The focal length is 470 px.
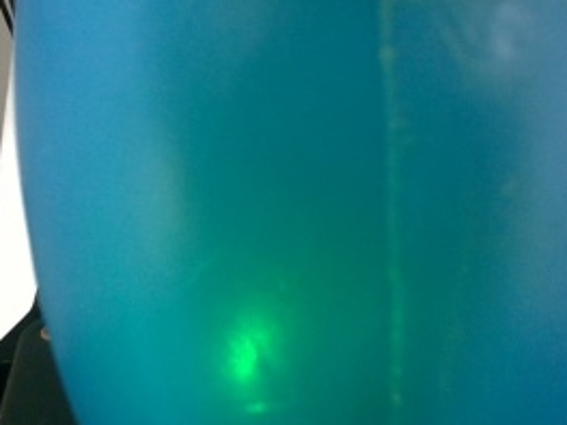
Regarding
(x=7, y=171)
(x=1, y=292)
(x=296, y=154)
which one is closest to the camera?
(x=296, y=154)

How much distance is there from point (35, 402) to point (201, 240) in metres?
0.046

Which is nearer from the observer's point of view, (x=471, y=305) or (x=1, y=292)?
(x=471, y=305)

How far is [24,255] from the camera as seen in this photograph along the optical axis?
25.3cm

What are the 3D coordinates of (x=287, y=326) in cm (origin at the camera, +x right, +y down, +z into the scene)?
(0.0, 1.2, 5.0)

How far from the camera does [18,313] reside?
23.9cm

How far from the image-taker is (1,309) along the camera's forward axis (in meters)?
0.240

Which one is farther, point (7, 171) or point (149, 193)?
point (7, 171)

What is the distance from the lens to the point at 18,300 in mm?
242

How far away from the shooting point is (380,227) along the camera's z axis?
1.94 inches

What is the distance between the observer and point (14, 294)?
243 millimetres

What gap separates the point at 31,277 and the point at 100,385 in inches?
8.77

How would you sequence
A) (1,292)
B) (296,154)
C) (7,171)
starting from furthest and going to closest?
1. (7,171)
2. (1,292)
3. (296,154)

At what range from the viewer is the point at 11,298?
0.242 m

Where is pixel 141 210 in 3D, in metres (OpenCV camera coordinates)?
(-0.015, 0.000, 0.050)

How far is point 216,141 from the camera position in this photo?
0.047m

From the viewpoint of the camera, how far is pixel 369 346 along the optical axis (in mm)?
51

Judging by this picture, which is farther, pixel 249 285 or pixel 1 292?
pixel 1 292

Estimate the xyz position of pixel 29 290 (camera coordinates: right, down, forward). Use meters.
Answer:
(-0.140, 0.043, 0.245)

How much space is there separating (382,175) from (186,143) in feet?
0.067

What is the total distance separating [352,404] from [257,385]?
0.011m
